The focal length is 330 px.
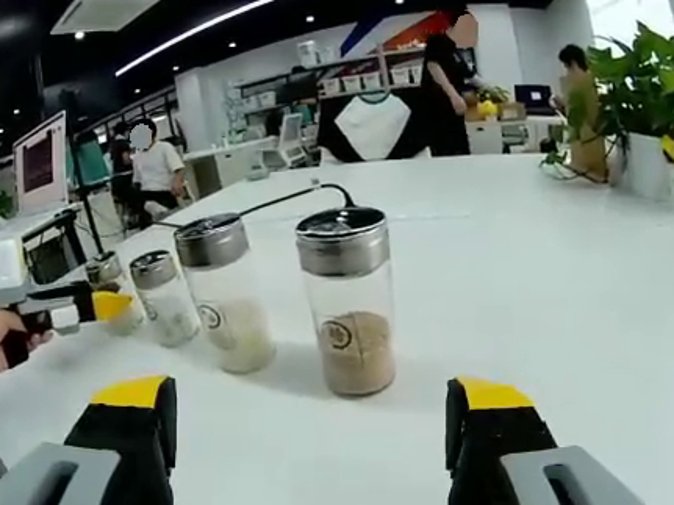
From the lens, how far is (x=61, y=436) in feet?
0.55

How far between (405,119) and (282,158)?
226.7 cm

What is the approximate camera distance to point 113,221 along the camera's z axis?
1963 mm

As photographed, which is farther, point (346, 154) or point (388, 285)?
point (346, 154)

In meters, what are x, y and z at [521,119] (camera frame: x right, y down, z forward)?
(1.546, -1.062, 2.260)

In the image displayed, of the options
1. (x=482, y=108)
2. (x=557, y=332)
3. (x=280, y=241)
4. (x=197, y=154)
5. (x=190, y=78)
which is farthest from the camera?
(x=190, y=78)

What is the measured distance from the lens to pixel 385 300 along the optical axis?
19.5 centimetres

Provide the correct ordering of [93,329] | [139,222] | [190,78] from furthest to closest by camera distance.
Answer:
[190,78] > [139,222] > [93,329]

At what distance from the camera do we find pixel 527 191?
0.58 metres

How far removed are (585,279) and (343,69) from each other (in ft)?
16.89

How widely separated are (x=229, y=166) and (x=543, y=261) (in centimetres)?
348.1

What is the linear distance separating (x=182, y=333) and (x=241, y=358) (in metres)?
0.09

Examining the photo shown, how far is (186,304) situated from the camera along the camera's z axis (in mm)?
297

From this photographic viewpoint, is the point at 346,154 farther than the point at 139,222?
No

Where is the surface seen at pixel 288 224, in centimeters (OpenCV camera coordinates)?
(-8.8, -5.1, 59.8)

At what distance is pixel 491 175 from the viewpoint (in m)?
0.73

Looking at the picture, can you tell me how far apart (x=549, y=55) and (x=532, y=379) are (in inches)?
212.57

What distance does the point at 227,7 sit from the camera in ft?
10.19

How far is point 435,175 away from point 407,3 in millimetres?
4770

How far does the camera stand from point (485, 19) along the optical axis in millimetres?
3557

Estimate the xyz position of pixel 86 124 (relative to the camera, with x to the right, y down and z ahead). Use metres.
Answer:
(-1.491, -0.761, 1.452)

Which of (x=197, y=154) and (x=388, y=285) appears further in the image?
(x=197, y=154)

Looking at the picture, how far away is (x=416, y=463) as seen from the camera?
6.21 inches
